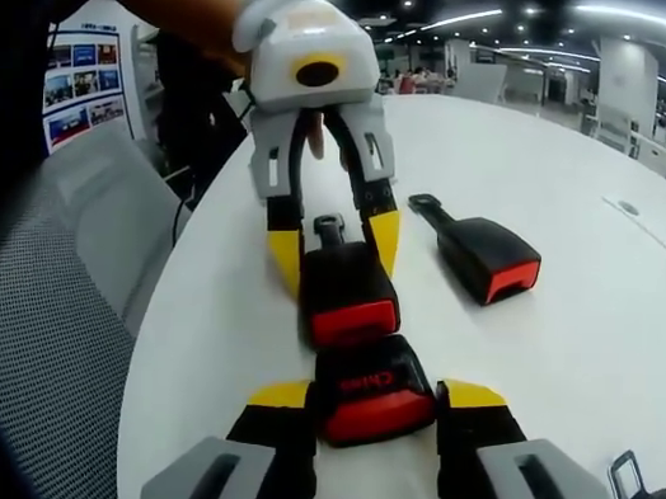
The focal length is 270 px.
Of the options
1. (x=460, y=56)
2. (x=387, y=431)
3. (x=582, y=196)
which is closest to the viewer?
(x=387, y=431)

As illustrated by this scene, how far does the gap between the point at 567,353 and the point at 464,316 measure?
7.6 centimetres

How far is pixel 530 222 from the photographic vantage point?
22.5cm

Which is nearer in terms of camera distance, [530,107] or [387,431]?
[387,431]

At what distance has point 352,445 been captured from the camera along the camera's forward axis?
9.9 centimetres

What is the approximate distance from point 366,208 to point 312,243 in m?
0.080

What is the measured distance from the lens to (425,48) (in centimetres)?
408.0

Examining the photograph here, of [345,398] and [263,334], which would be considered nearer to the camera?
[345,398]

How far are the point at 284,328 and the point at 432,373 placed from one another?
0.097m

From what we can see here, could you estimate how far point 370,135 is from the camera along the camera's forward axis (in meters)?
0.173

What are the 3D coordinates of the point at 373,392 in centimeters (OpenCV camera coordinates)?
(1.5, 5.8, 9.8)

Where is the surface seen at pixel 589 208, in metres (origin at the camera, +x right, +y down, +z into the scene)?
(0.334, -0.063, 0.232)

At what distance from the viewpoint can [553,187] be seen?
11.25 inches

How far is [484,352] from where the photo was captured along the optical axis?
0.419 feet

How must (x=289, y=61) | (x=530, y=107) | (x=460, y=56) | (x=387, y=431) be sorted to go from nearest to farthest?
(x=387, y=431)
(x=289, y=61)
(x=530, y=107)
(x=460, y=56)

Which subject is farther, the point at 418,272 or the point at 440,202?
the point at 440,202

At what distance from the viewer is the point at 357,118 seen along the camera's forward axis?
6.65 inches

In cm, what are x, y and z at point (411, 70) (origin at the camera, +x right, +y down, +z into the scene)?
(145.6, -371.7, 445.7)

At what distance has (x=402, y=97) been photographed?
1277 millimetres

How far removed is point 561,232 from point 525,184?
0.411 ft

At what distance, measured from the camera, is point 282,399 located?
3.44 inches

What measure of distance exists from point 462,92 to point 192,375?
174.2 centimetres

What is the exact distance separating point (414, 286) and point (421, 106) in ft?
3.341
